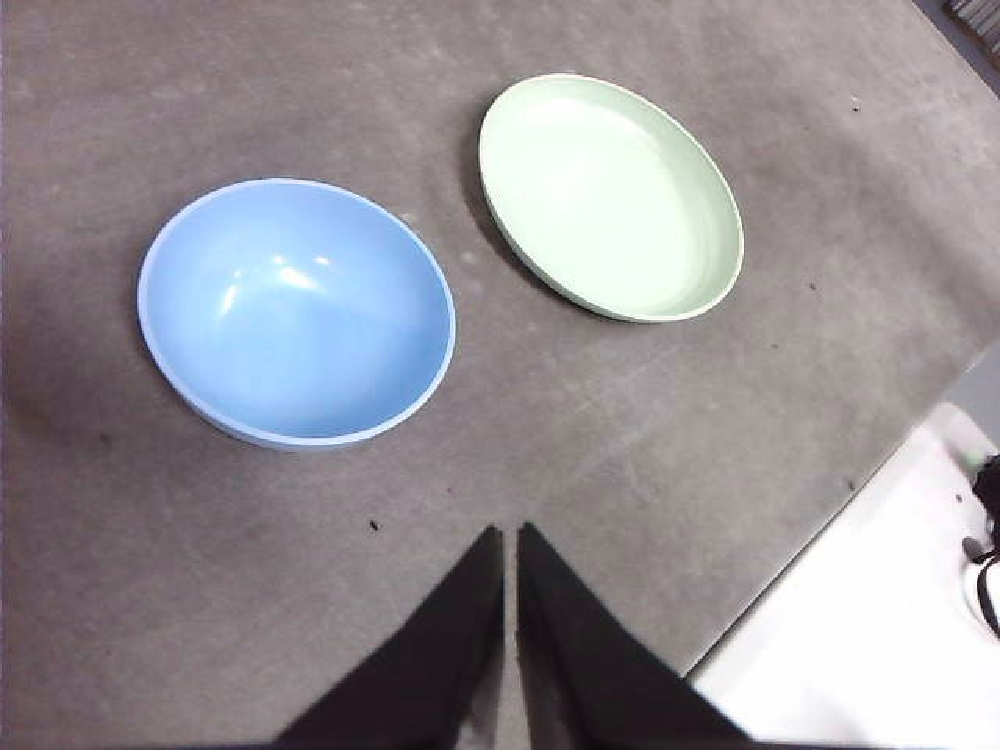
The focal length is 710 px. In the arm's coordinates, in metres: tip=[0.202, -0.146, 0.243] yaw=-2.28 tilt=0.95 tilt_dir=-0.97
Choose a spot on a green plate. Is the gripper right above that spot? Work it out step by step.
Green plate: at (610, 199)
Spot straight below the gripper: (343, 706)
Offset right in the picture ≈ 0.147 m
Offset up in the picture ≈ 0.331 m
Picture right, in the arm's axes = (cos(yaw), sin(yaw)) = (cos(-2.28), sin(-2.28)) = (-0.651, -0.759)
Picture up, in the arm's axes = (-sin(yaw), cos(yaw)) = (0.759, -0.651)
Move = offset right × picture right + offset up × picture up = 0.147 × (-0.651, -0.759) + 0.331 × (0.759, -0.651) = (0.156, -0.327) m
New position = tip + move = (0.202, -0.146) + (0.156, -0.327) = (0.358, -0.473) m
Length of the move = √(0.156² + (-0.327)²) = 0.362 m
Lined up (within 0.02 m)? 0.362 ≥ 0.02, so no
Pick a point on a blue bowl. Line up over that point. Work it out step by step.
Blue bowl: at (297, 311)
Spot straight below the gripper: (343, 706)
Offset right in the picture ≈ -0.047 m
Offset up in the picture ≈ 0.180 m
Picture right, in the arm's axes = (cos(yaw), sin(yaw)) = (cos(-2.28), sin(-2.28)) = (-0.651, -0.759)
Picture up, in the arm's axes = (-sin(yaw), cos(yaw)) = (0.759, -0.651)
Move = offset right × picture right + offset up × picture up = -0.047 × (-0.651, -0.759) + 0.180 × (0.759, -0.651) = (0.167, -0.082) m
New position = tip + move = (0.202, -0.146) + (0.167, -0.082) = (0.369, -0.228) m
Length of the move = √(0.167² + (-0.082)²) = 0.186 m
Already lined up (within 0.02 m)? 0.186 ≥ 0.02, so no
